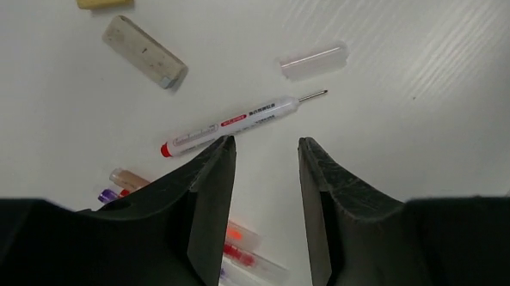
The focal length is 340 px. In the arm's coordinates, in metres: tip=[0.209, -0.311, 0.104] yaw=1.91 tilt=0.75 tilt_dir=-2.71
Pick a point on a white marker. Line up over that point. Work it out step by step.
White marker: pixel (279, 107)
Spot straight below the gripper: (279, 113)
Error right in the picture ≈ 0.000 m
Error up in the picture ≈ 0.003 m
Picture right, in the arm's axes = (cos(yaw), sin(yaw)) = (cos(1.91), sin(1.91)) = (-0.333, 0.943)
Picture up, in the arm's axes = (-sin(yaw), cos(yaw)) = (-0.943, -0.333)
Move = error right × picture right + error up × picture up = 0.000 × (-0.333, 0.943) + 0.003 × (-0.943, -0.333) = (-0.003, -0.001) m
Goal = tip + move = (0.209, -0.311) + (-0.003, -0.001) = (0.206, -0.312) m
Length of the move = √((-0.003)² + (-0.001)²) = 0.003 m
Already lined up (within 0.02 m)? 0.003 < 0.02, so yes
